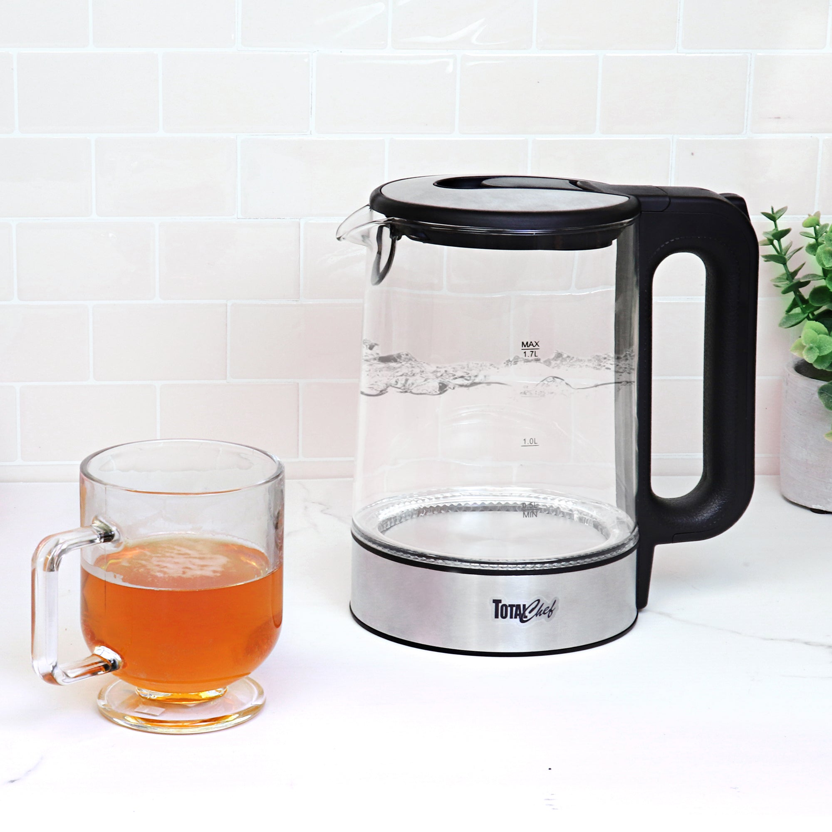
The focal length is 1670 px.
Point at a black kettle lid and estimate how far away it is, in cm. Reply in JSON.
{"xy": [506, 211], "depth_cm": 81.2}
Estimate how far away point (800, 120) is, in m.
1.129
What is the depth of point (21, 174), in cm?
109.9
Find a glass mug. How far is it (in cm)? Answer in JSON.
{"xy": [169, 581], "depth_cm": 75.5}
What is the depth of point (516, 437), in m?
0.898
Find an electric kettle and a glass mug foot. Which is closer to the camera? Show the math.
Electric kettle: at (534, 405), depth ~ 89.5 cm
Glass mug foot: at (179, 708), depth ~ 79.2 cm
Compare the depths: 79.2 < 89.5
Closer: glass mug foot
